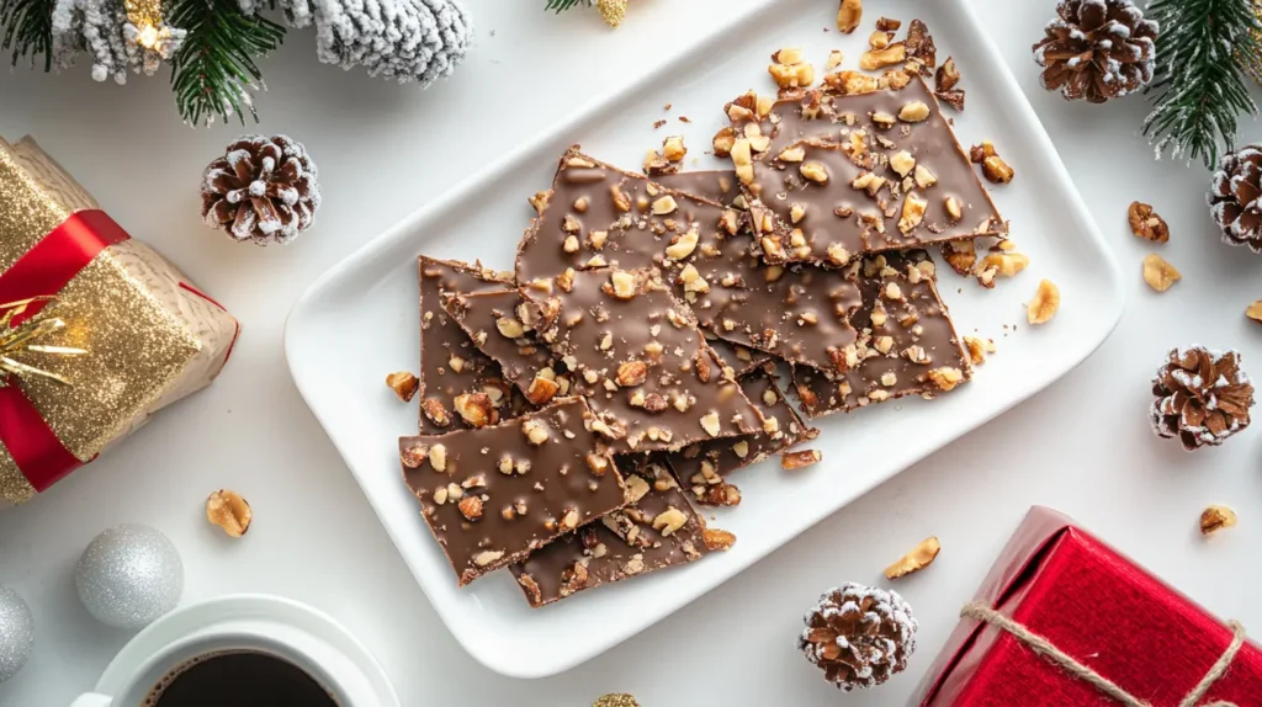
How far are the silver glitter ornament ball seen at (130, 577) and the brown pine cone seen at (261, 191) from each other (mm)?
147 millimetres
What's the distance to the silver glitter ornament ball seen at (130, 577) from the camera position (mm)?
528 millimetres
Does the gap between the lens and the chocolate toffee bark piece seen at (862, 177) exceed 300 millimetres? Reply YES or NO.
YES
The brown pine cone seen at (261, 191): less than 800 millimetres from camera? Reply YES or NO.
YES
